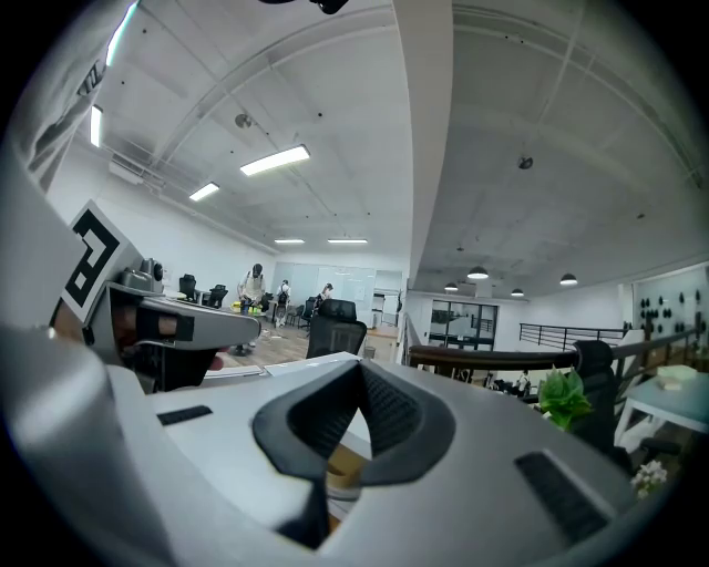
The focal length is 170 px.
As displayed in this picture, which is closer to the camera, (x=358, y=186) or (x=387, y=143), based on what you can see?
(x=387, y=143)

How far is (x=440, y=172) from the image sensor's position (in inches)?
39.10

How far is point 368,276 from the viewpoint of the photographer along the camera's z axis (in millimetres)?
5014

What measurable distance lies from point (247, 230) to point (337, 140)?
4.12 metres

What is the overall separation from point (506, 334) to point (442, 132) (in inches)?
256.95

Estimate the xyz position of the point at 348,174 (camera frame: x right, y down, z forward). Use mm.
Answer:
(-195, -1986, 2913)

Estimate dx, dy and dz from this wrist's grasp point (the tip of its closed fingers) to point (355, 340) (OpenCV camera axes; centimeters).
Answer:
(-2.1, 46.1, 120.1)

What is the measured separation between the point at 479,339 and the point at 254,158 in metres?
7.84

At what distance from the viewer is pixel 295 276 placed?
5241 millimetres

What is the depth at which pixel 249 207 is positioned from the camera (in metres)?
4.28

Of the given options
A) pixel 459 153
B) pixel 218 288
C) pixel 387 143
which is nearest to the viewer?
pixel 459 153

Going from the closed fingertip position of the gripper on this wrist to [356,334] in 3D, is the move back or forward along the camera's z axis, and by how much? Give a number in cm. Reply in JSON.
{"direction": "forward", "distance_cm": 121.3}

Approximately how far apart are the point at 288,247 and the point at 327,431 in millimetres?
6083

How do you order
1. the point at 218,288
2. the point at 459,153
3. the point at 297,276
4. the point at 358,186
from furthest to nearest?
1. the point at 297,276
2. the point at 218,288
3. the point at 358,186
4. the point at 459,153

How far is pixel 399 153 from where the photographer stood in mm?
2268

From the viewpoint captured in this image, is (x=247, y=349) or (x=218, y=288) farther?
(x=218, y=288)

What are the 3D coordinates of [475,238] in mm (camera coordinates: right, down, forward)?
(2938, -973, 3629)

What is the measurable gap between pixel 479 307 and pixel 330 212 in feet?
18.69

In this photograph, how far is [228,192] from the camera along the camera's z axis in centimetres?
349.8

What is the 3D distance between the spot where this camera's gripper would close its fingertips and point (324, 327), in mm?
1334

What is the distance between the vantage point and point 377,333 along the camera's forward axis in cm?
243.9

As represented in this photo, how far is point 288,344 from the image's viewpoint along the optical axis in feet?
10.74

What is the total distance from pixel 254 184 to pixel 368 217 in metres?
3.00

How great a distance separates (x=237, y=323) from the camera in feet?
0.39

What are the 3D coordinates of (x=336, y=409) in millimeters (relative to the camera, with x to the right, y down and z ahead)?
(-13, 75, 80)

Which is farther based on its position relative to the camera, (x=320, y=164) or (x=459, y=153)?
(x=320, y=164)

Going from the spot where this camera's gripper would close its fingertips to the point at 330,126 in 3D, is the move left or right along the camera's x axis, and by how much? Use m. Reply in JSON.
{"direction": "left", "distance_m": 0.397}
